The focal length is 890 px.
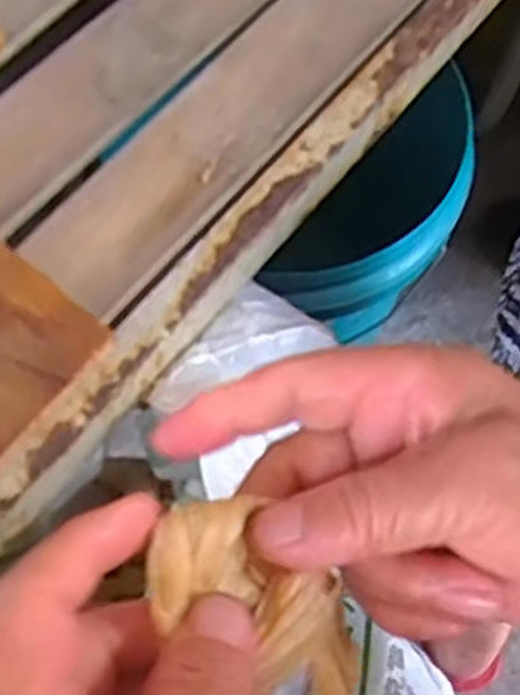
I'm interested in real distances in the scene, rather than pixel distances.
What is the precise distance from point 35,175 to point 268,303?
13.6 cm

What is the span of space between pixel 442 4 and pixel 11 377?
328mm

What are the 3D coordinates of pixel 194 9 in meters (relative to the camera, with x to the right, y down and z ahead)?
(-0.038, -0.183, 0.517)

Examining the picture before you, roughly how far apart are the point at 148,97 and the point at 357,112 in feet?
0.362

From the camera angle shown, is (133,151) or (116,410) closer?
(116,410)

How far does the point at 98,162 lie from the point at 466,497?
0.313 m

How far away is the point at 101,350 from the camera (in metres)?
0.404

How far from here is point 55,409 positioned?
393 millimetres

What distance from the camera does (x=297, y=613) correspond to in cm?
22.1

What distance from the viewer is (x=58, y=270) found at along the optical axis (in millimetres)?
428

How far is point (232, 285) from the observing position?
451 mm

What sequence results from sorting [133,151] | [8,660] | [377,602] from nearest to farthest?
1. [8,660]
2. [377,602]
3. [133,151]

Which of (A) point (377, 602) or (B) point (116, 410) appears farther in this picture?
(B) point (116, 410)

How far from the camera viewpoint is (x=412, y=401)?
0.770 feet

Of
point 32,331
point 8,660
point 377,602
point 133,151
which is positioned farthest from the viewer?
point 133,151

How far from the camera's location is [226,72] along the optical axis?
501mm

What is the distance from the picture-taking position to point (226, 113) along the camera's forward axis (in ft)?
1.596

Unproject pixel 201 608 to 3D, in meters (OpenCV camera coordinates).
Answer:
(-0.014, 0.063, 0.208)

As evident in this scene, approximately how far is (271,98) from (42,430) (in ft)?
0.735

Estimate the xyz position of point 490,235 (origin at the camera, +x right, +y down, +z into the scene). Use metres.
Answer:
(0.219, -0.103, 0.894)

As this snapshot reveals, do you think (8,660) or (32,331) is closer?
(8,660)

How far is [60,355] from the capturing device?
1.299 feet

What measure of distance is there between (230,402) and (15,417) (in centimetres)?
16.2
